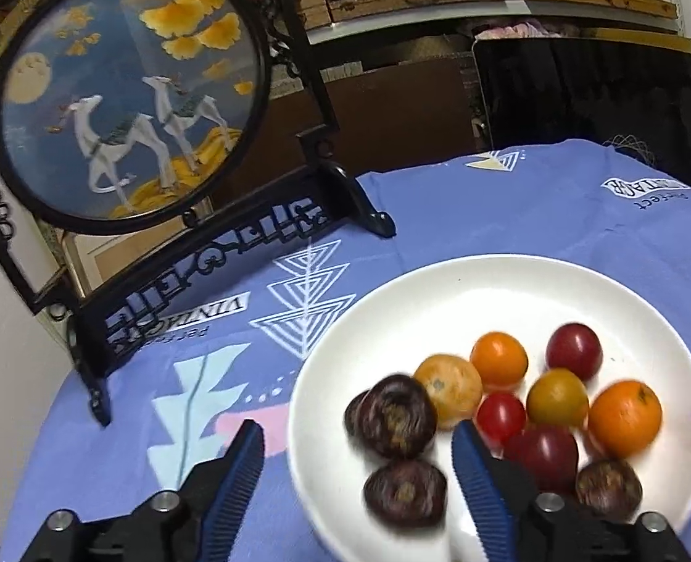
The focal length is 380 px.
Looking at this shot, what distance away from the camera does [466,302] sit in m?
0.285

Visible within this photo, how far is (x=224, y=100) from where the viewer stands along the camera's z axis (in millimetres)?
355

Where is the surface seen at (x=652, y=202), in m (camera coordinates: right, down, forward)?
(0.362, -0.110, 0.338)

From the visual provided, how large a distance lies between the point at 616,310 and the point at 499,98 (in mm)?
933

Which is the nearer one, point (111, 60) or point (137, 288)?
point (111, 60)

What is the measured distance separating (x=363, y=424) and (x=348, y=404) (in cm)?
5.3

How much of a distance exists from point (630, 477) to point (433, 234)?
1.054 feet

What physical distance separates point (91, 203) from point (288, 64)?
0.257 m

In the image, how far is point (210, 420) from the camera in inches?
10.66

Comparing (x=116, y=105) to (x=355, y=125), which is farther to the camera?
(x=355, y=125)

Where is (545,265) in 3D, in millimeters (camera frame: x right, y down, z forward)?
(155, -16, 267)

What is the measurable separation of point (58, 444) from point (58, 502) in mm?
84

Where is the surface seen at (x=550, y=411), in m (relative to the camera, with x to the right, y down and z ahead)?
(0.107, 0.064, 0.167)

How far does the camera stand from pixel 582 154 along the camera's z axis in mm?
496

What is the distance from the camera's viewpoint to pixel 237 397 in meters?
0.286

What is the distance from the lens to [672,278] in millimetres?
245

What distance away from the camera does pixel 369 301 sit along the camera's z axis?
0.923ft

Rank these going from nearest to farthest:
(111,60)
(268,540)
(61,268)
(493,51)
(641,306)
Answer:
(268,540) < (641,306) < (111,60) < (493,51) < (61,268)

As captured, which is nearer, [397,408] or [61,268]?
[397,408]

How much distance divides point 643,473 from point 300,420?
20.3 cm

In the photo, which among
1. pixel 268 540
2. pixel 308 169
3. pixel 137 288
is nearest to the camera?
pixel 268 540

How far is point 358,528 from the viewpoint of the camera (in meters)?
0.158

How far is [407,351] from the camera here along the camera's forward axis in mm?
265
